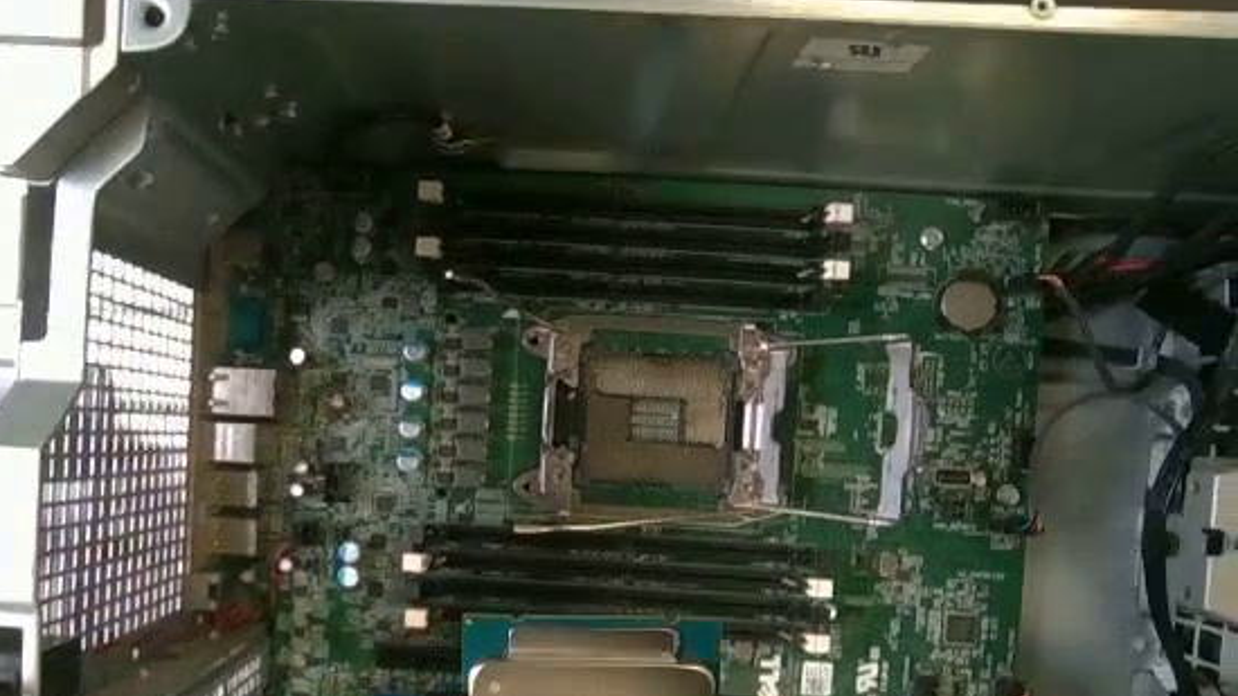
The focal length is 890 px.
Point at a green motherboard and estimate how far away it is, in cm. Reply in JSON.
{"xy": [575, 393], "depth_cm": 33.5}
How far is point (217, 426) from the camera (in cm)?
31.4
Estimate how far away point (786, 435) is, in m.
0.328
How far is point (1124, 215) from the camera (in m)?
0.330
